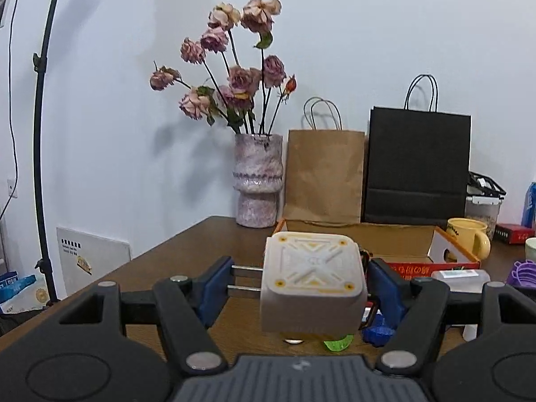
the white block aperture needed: 3.9cm
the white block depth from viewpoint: 12.2cm
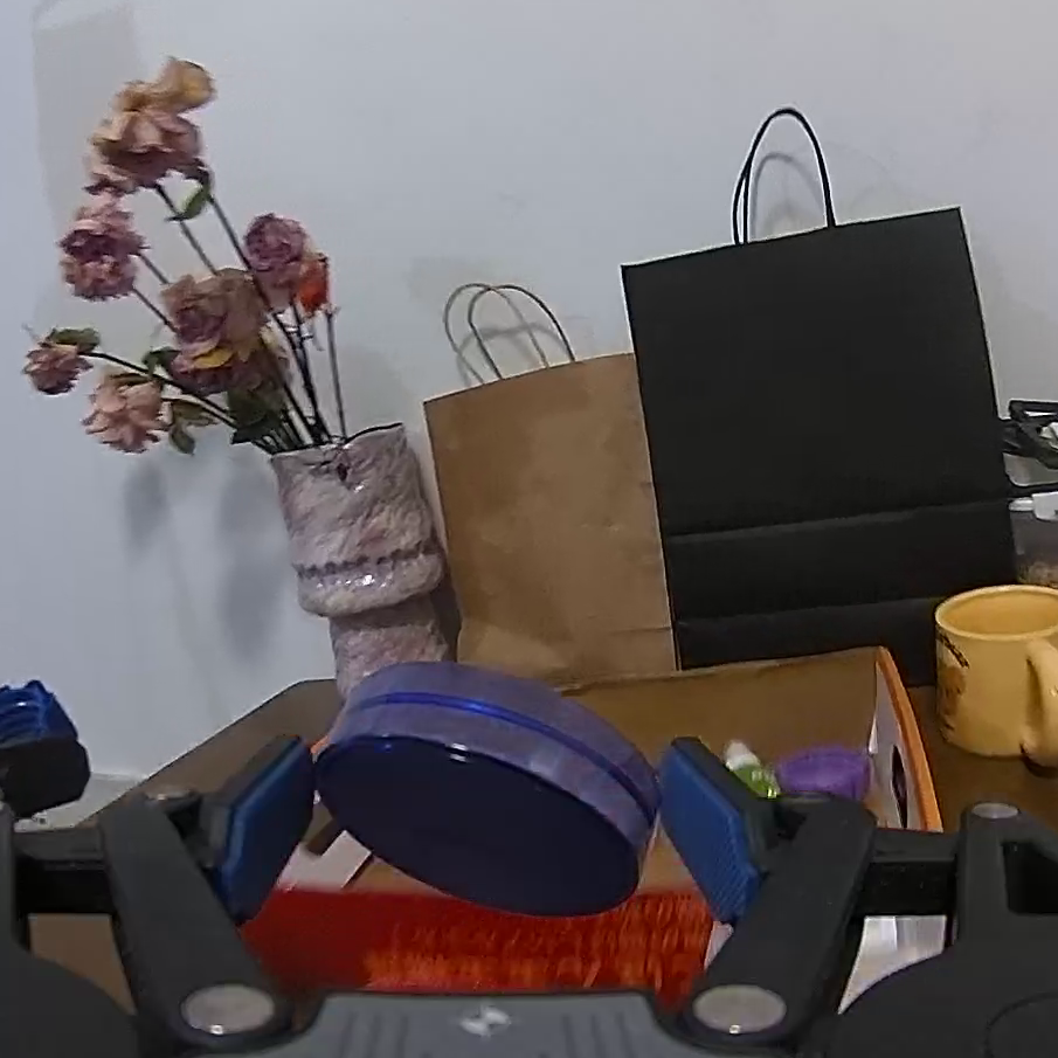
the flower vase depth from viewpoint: 72.6cm
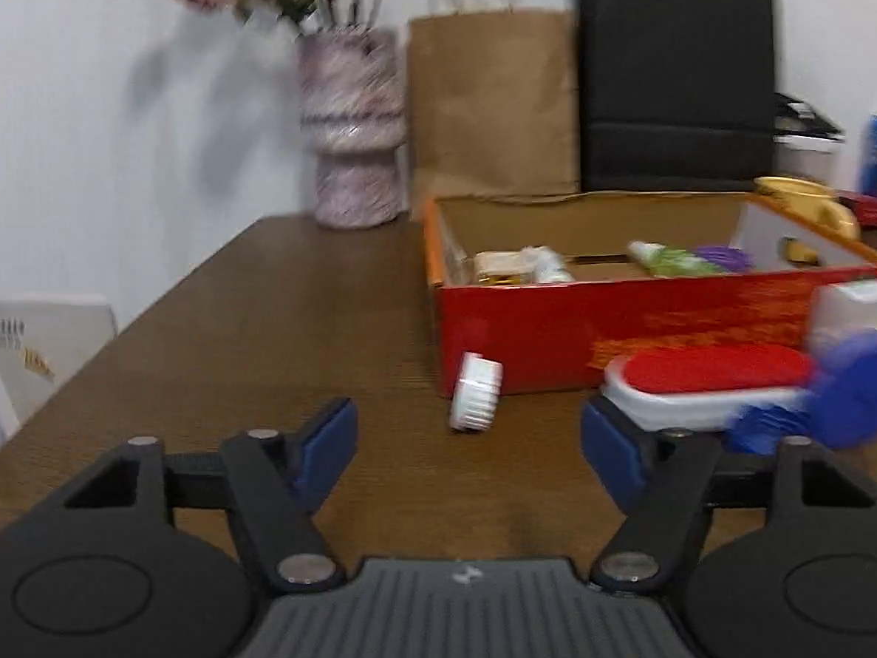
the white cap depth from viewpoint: 26.2cm
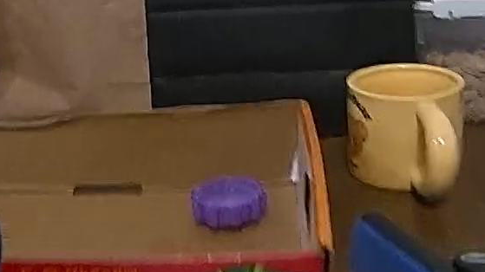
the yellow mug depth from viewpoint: 45.4cm
